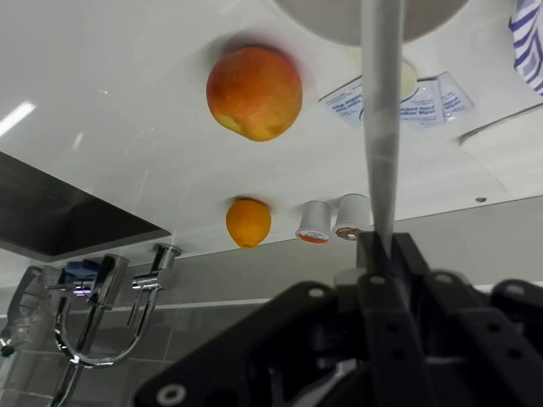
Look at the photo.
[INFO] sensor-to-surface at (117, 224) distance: 911 mm
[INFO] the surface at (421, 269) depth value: 132 mm
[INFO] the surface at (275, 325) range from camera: 105 mm
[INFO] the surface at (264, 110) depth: 338 mm
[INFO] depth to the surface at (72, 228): 1114 mm
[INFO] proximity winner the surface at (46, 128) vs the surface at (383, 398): the surface at (383, 398)
